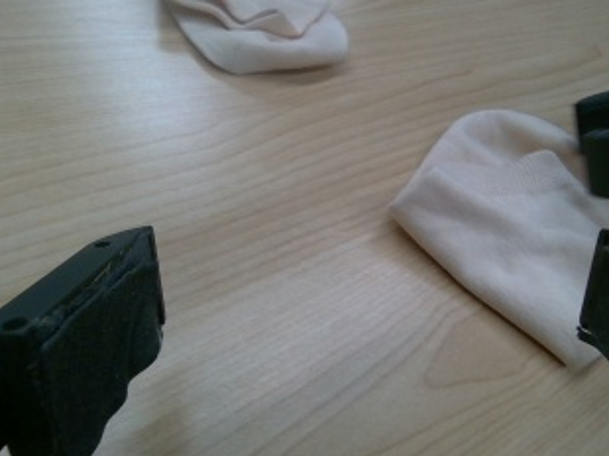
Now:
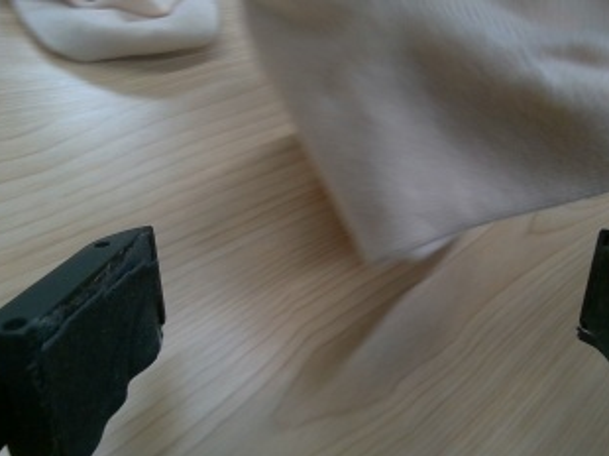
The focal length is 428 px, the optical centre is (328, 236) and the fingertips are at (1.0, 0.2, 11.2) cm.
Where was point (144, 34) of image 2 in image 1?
[291, 51]
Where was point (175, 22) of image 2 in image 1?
[316, 42]
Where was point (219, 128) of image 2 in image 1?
[351, 134]
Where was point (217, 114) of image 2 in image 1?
[348, 122]
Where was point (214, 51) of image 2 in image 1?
[343, 67]
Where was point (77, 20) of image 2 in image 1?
[236, 39]
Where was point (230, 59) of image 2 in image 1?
[356, 75]
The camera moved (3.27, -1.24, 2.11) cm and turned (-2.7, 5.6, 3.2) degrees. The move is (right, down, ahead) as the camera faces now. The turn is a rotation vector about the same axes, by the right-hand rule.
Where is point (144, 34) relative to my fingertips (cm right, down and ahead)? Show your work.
Match in image 1: (291, 51)
Lens distortion: small
Corrected for the turn = (291, 51) rotated by (2.7, -5.6, -3.2) degrees = (236, 27)
Disparity in x = 236 − 144 = 92 px
Pixels from centre = 236 − 328 = -92 px
Depth = (focal length × move right − pixels from centre × move ahead) ÷ disparity = (428 × 3.27 − (-92) × 2.11) ÷ 92 = (1399.56 − (-194.12)) ÷ 92 = 1593.68 ÷ 92 = 17.3 cm
Right of the camera = (x − centre x) × depth ÷ focal length = (144 − 328) × 17.3 ÷ 428 = -7.4 cm
Down from the camera = (y − centre y) × depth ÷ focal length = (34 − 236) × 17.3 ÷ 428 = -8.2 cm
From the fingertips = (right, down, depth) − fingertips = (-7.4, -8.2, 17.3) − (1.0, 0.2, 11.2) = (-8.4, -8.4, 6.1) cm
Would closing now pinch that exact spot? no
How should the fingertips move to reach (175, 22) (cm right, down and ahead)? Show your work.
Match in image 1: (316, 42)
Lens distortion: small
Corrected for the turn = (316, 42) rotated by (2.7, -5.6, -3.2) degrees = (261, 17)
Disparity in x = 261 − 175 = 86 px
Pixels from centre = 261 − 328 = -67 px
Depth = (focal length × move right − pixels from centre × move ahead) ÷ disparity = (428 × 3.27 − (-67) × 2.11) ÷ 86 = (1399.56 − (-141.37)) ÷ 86 = 1540.93 ÷ 86 = 17.9 cm
Right of the camera = (x − centre x) × depth ÷ focal length = (175 − 328) × 17.9 ÷ 428 = -6.4 cm
Down from the camera = (y − centre y) × depth ÷ focal length = (22 − 236) × 17.9 ÷ 428 = -8.9 cm
From the fingertips = (right, down, depth) − fingertips = (-6.4, -8.9, 17.9) − (1.0, 0.2, 11.2) = (-7.4, -9.1, 6.7) cm
Would closing now pinch that exact spot? no
